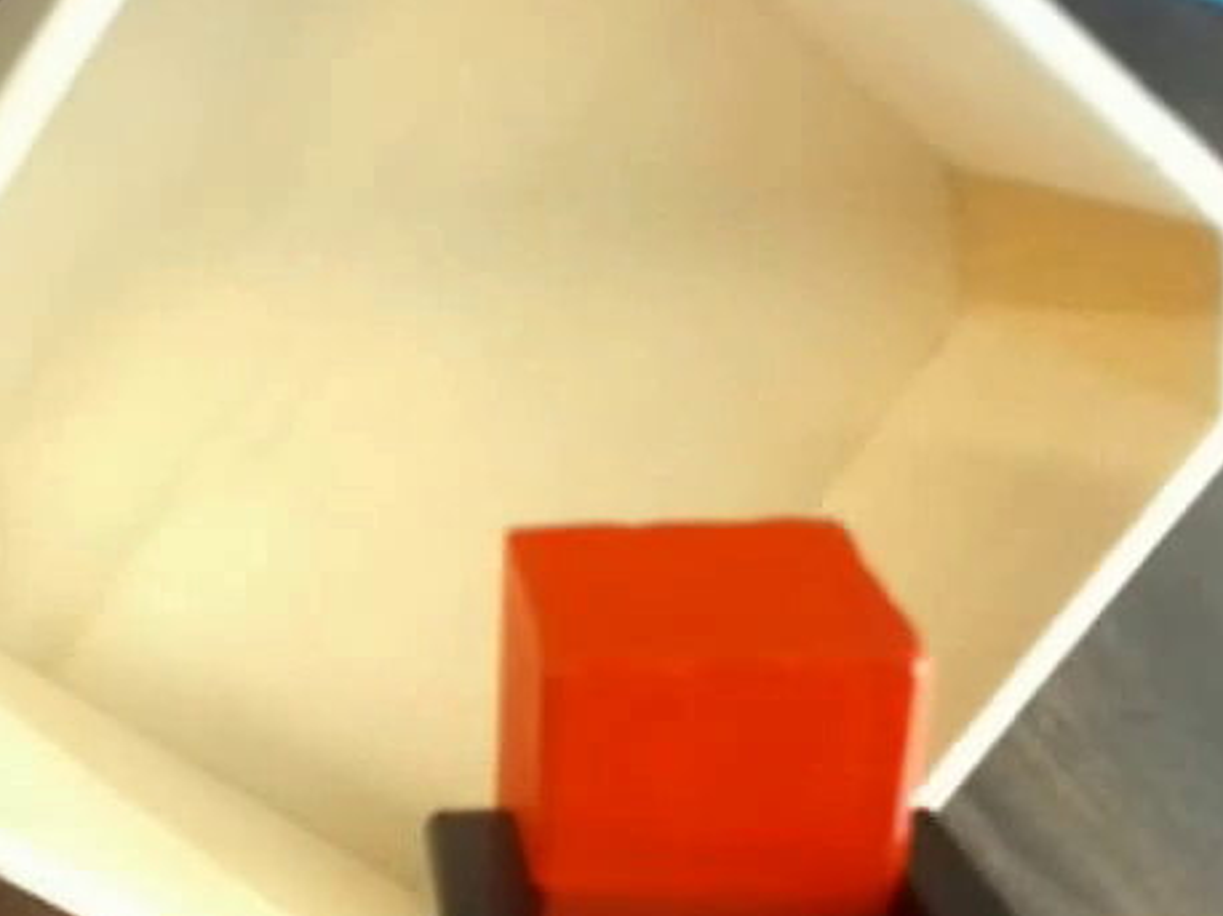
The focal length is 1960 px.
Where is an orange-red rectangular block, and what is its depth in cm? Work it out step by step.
Pixel: (719, 719)
Edge pixels: (532, 891), (892, 902)
Span in the image = √((892 - 532)² + (902 - 891)²) = 360 px
Real span ≈ 2.8 cm
Depth = focal length × real span / span in the image = 1960 × 2.8 / 360 = 15.2 cm
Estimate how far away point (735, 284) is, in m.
0.257
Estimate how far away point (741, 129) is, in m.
0.249
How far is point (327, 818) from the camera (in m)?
0.275
